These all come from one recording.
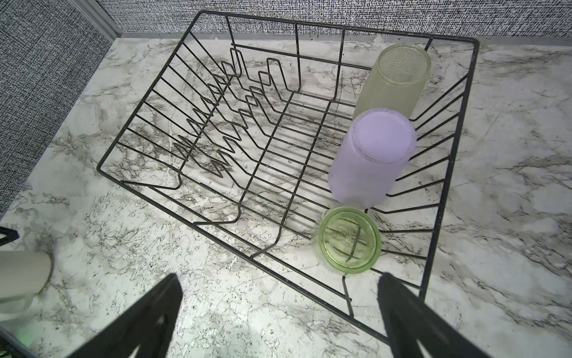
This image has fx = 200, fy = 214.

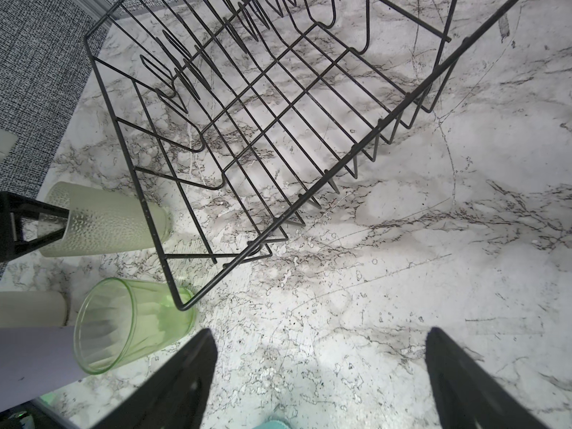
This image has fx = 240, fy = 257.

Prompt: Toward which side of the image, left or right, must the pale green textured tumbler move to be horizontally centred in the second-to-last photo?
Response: left

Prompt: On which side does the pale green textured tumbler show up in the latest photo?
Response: left

